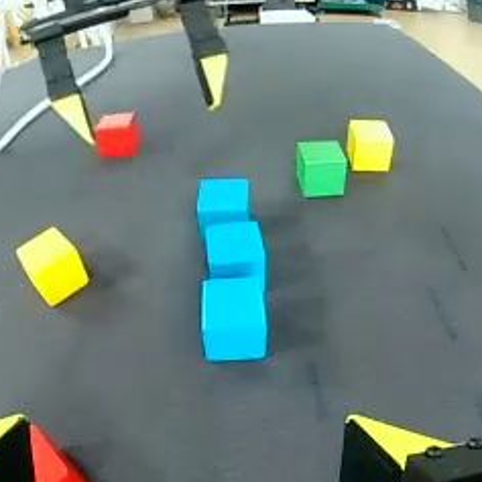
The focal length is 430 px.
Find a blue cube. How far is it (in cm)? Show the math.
Pixel: (232, 302)
Edge pixels: (234, 277), (234, 360)
Apparent size = 360 - 277 = 83 px
Actual size: about 4.1 cm
Depth = focal length * actual size / apparent size = 430 * 4.1 / 83 = 21.2 cm
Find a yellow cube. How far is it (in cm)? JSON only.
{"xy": [51, 261], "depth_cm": 23.9}
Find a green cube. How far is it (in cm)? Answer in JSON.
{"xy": [322, 163], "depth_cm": 27.8}
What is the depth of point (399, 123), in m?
0.361
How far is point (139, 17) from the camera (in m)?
3.505
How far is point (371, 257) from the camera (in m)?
0.253
